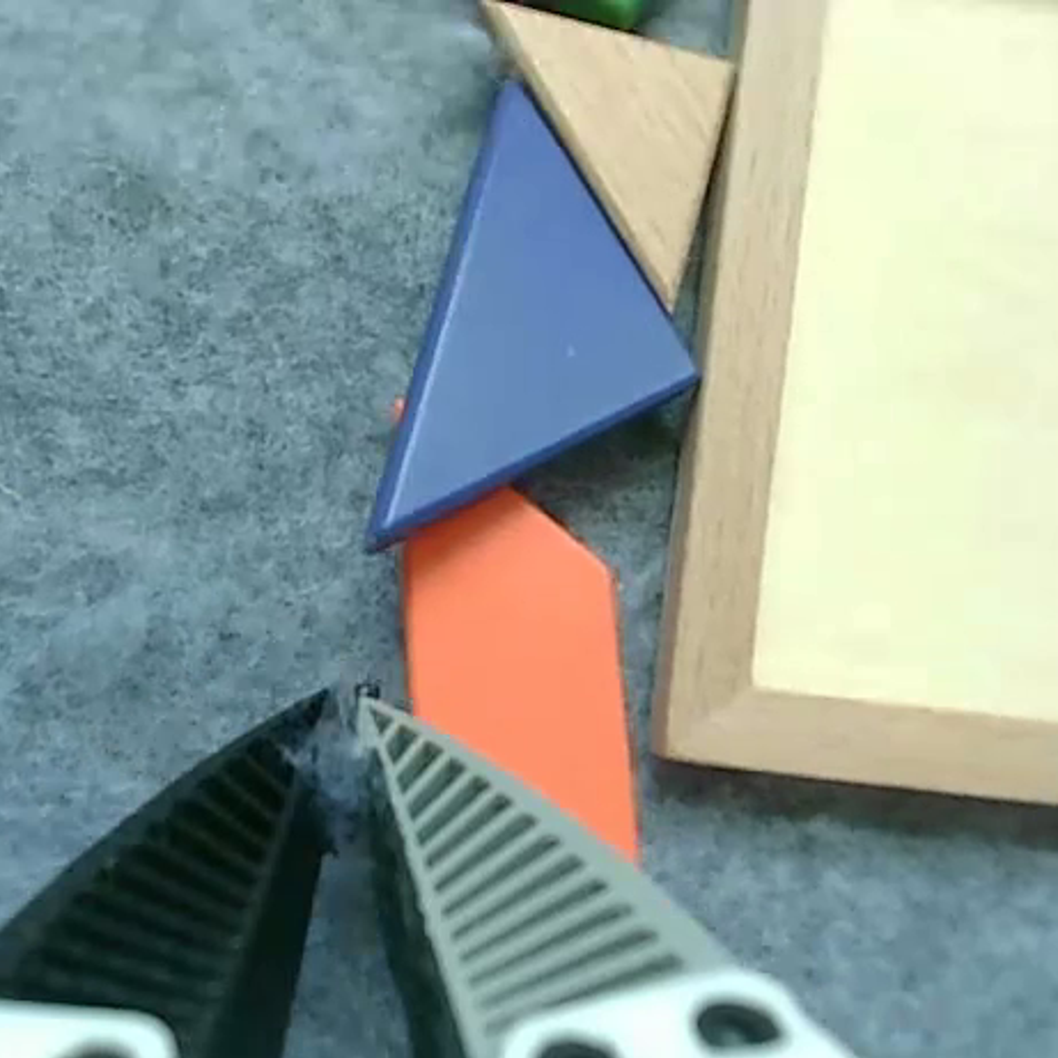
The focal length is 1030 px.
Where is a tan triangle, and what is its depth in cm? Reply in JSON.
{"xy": [634, 104], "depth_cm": 13.0}
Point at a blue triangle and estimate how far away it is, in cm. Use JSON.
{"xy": [554, 345], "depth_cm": 12.4}
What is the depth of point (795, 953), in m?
0.129
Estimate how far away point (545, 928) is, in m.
0.087
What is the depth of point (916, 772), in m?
0.123
